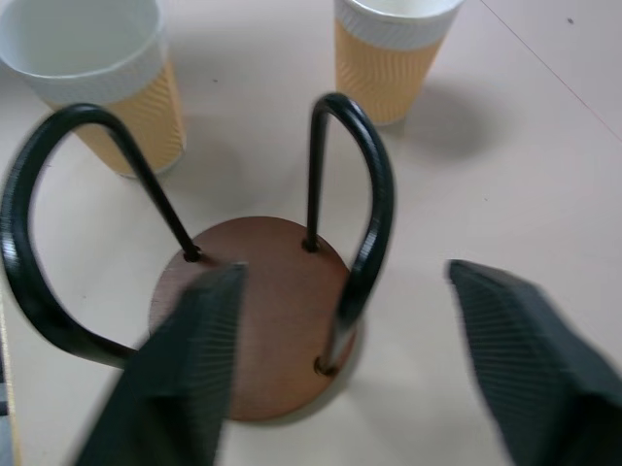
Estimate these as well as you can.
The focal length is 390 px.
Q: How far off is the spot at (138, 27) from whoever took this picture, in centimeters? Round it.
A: 20 centimeters
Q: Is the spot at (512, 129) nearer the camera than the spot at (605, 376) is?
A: no
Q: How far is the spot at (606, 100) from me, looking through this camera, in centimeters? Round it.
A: 28 centimeters
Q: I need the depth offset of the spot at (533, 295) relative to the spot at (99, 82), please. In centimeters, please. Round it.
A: -10 centimeters
